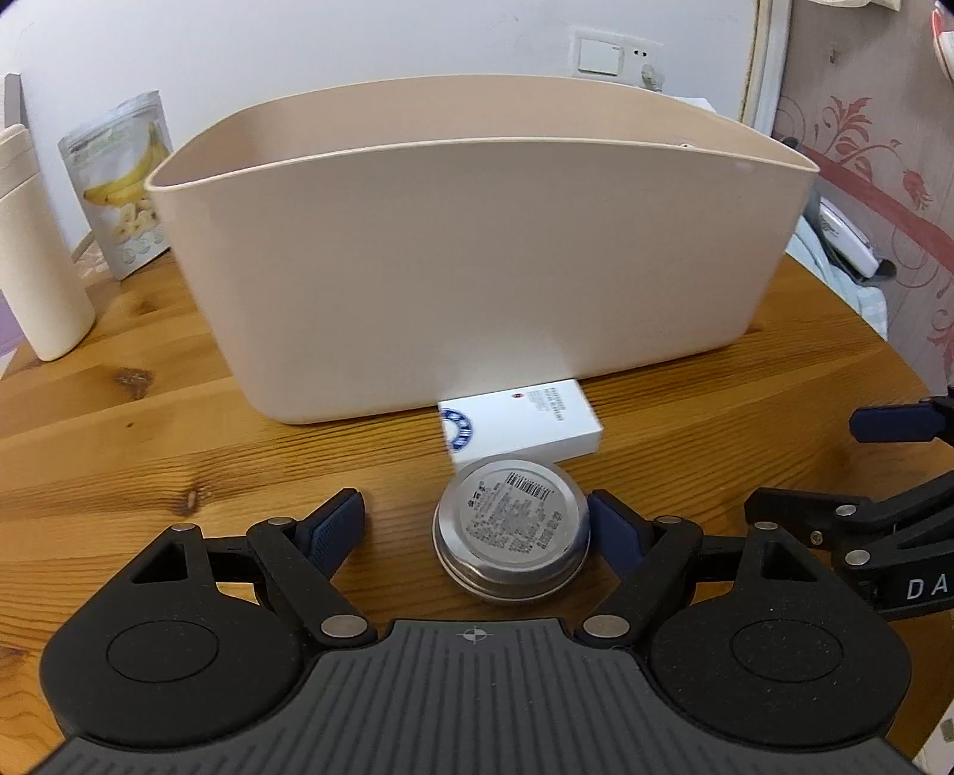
Suppose the length of the round tin at x=511, y=529 minus the length of the tub at x=477, y=263 came out above zero. Must something have gone wrong?
Answer:
yes
If a gripper carried one of them right in front of its camera, which would leave less of the scene visible, the tub at x=477, y=263 or the round tin at x=511, y=529?
Answer:
the tub
